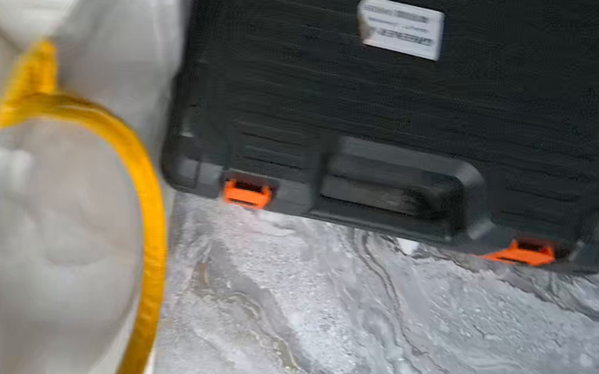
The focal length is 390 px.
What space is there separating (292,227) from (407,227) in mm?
96

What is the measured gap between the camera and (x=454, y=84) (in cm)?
36.8

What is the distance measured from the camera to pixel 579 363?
17.04 inches

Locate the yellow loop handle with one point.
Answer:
(145, 217)

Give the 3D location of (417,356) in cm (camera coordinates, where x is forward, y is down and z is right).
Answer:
(39.1, 14.4, 10.0)

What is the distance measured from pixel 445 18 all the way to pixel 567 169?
148 mm

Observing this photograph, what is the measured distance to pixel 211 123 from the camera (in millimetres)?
303

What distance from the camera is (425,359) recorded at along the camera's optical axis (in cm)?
39.3

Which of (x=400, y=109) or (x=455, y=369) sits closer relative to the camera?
(x=400, y=109)

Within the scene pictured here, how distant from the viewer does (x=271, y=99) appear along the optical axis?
0.322 m

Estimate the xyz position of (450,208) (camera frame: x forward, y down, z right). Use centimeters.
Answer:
(36.6, 1.7, 11.6)

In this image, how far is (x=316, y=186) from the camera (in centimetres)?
31.5

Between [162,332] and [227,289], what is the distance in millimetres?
70

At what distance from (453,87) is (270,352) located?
26.1 centimetres

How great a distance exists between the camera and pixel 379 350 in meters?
0.382

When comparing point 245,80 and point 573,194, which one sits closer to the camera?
point 245,80

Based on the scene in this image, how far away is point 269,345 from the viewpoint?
13.97 inches

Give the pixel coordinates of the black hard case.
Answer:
(405,85)

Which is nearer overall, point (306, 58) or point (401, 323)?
point (306, 58)
